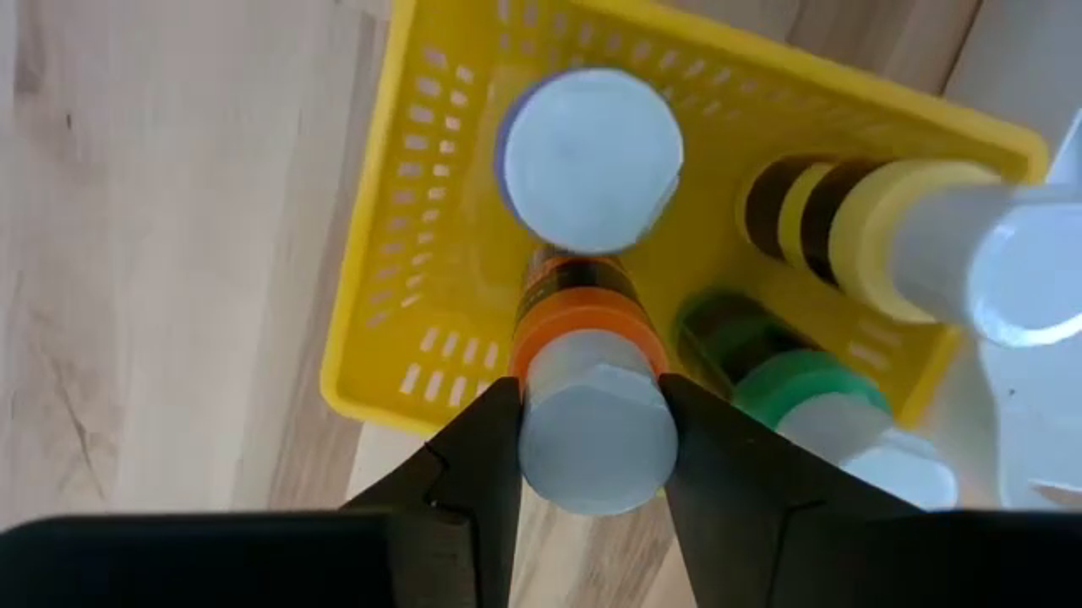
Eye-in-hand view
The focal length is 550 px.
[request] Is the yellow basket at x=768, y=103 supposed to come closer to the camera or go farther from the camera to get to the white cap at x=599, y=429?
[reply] closer
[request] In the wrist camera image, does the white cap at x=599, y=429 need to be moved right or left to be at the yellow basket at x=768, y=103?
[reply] right
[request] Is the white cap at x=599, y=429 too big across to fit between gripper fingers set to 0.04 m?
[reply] no
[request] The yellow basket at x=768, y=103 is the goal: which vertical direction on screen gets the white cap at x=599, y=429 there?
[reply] up
